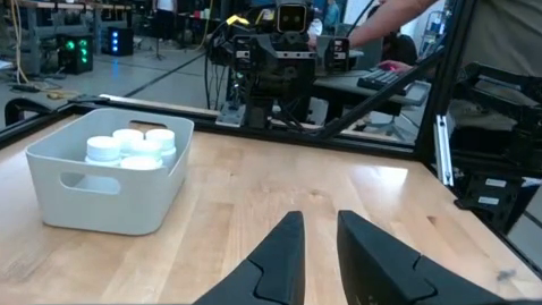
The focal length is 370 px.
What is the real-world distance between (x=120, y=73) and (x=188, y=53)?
1004 mm

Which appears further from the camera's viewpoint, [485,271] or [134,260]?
[485,271]

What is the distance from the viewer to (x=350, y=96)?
1.152m

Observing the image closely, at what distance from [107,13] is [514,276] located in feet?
15.259

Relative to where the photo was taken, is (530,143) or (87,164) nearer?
(87,164)

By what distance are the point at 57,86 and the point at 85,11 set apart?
101.1cm

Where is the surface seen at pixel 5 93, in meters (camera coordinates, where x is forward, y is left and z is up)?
(3.207, 2.277, 0.505)

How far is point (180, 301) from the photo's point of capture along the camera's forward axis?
0.311 metres

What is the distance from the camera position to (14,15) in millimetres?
3436

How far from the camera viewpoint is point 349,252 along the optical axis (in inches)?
3.55

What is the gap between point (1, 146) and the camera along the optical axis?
0.546m

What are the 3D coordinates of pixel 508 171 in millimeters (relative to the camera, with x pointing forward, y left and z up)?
(774, -517, -42)

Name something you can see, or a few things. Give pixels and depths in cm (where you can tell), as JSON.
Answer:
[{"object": "basket", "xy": [112, 181], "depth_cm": 36.3}, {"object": "person", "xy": [518, 18]}]

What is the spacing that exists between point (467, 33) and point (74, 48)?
13.110 feet

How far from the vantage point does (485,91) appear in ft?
2.543

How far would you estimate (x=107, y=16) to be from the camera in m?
4.195

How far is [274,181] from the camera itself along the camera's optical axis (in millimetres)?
571

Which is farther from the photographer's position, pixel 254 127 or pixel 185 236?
pixel 254 127
